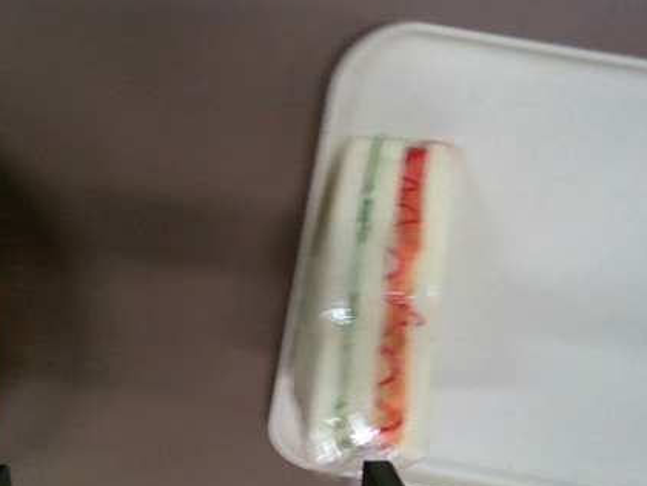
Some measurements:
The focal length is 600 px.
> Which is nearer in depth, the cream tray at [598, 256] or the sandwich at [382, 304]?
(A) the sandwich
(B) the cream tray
A
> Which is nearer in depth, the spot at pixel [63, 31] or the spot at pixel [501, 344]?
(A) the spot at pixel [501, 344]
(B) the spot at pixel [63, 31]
B
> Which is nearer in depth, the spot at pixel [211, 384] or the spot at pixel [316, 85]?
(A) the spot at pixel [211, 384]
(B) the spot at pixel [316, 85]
B
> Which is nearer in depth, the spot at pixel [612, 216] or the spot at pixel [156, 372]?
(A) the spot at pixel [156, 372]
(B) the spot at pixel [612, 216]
B
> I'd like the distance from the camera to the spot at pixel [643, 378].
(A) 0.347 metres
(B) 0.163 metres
A
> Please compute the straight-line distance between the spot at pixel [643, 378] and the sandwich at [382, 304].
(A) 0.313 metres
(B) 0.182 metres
B
